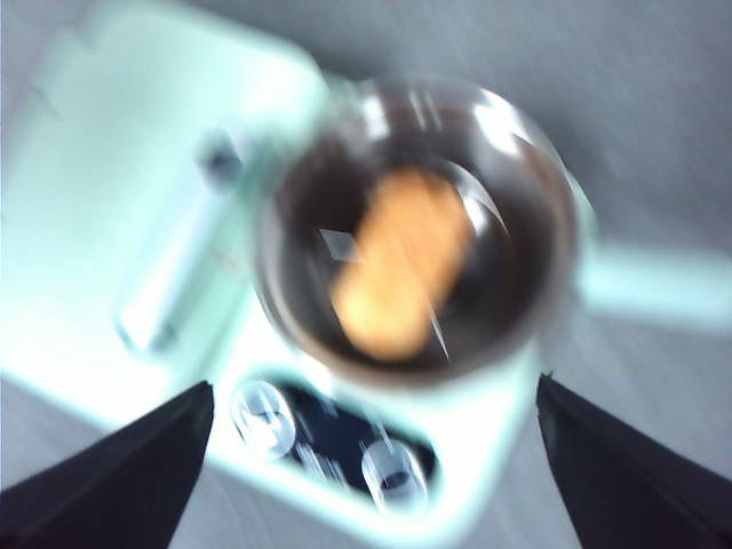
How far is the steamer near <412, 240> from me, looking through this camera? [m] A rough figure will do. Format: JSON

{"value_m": 0.25}

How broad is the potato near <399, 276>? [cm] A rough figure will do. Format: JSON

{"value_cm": 5}

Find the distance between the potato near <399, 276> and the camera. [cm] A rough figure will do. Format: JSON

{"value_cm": 24}

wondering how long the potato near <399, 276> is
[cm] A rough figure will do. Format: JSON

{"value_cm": 9}

